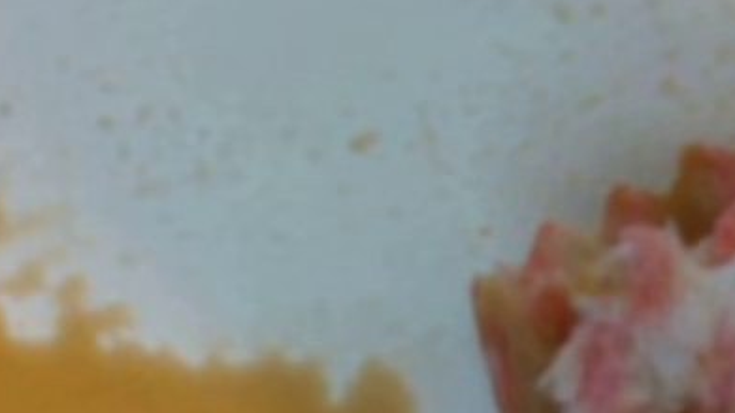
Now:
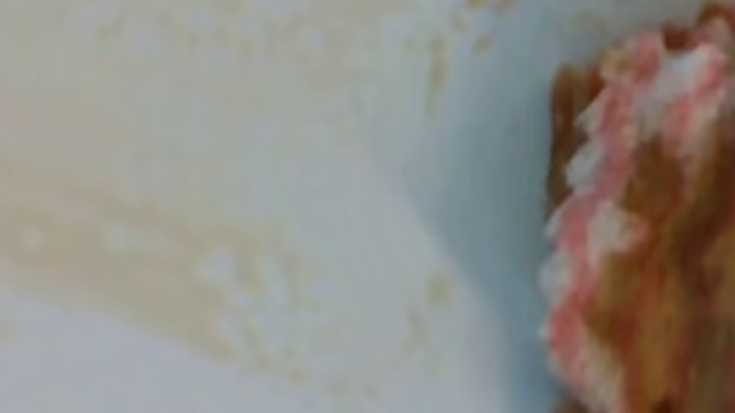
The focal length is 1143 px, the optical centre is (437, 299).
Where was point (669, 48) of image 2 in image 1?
moved
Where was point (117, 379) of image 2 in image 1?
out of view
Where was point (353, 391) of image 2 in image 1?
out of view
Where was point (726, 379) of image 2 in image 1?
out of view
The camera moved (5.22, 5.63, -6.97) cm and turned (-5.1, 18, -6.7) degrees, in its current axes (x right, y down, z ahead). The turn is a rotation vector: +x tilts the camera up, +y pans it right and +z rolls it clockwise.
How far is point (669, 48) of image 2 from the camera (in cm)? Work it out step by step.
In image 1: it moved, so can't triangulate
Depth ≈ 23.1 cm
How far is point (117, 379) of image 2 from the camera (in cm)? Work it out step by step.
In image 1: out of view, so can't triangulate
Depth ≈ 24.4 cm
